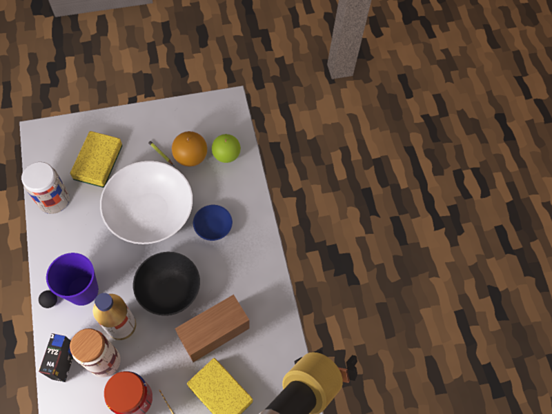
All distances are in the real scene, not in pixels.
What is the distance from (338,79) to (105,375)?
1793 mm

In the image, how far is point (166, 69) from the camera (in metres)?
2.645

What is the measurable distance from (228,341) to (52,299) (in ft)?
1.175

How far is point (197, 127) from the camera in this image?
1.463m

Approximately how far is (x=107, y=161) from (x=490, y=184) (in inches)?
64.28

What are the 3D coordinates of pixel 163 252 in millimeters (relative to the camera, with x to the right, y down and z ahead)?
(-228, 92, 1279)

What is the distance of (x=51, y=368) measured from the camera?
3.731 ft

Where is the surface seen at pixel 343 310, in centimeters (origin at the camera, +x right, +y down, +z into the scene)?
(24.1, 36.6, 223.9)

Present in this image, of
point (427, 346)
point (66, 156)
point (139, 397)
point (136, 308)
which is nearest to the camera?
point (139, 397)

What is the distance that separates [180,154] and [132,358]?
0.436 m

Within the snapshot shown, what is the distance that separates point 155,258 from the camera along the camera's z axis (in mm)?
1282

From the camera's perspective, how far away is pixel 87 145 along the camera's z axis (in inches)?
55.05

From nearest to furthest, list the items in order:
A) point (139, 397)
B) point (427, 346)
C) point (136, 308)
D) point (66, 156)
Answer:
point (139, 397) < point (136, 308) < point (66, 156) < point (427, 346)

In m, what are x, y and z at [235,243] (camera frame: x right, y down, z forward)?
(-0.086, 0.077, 1.346)

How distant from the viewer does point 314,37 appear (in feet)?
9.010

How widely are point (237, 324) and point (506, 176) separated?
1.661 metres

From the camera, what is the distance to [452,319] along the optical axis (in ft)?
7.347

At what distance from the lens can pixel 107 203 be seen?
134.0 centimetres

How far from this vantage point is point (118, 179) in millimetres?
1361

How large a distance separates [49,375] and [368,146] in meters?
1.670

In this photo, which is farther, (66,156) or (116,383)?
(66,156)

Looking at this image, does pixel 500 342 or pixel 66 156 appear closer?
pixel 66 156
